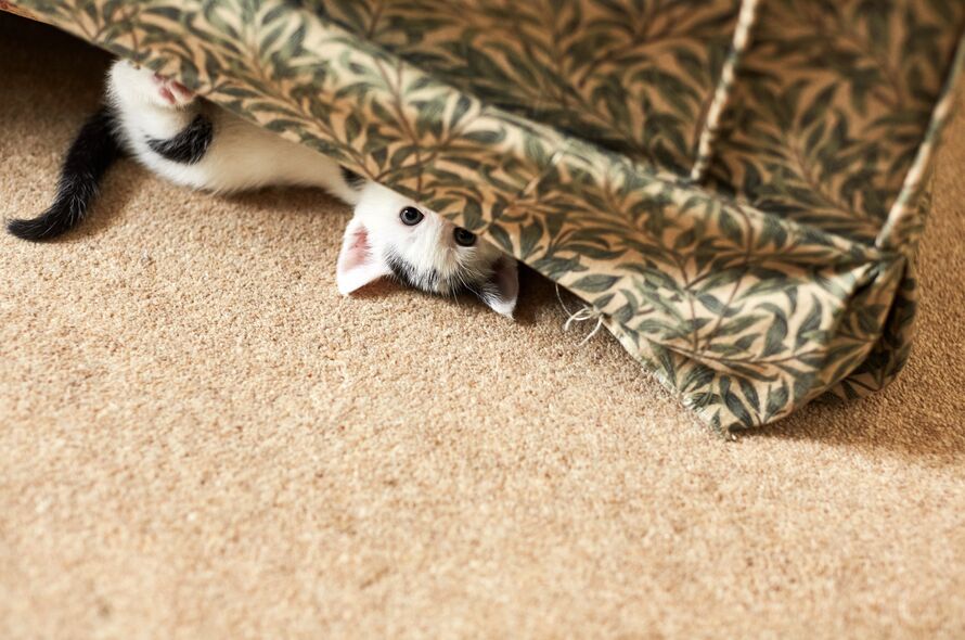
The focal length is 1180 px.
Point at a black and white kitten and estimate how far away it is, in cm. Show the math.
Pixel: (255, 165)
Edge pixels: (86, 126), (515, 273)
Span in the image = √((515 - 86)² + (273 - 126)²) = 453 px
Physical span ≈ 22.0 cm
Depth = focal length · physical span / span in the image = 1180 · 22.0 / 453 = 57.3 cm
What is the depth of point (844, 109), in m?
0.433
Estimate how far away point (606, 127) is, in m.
0.462
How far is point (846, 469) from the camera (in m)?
0.512
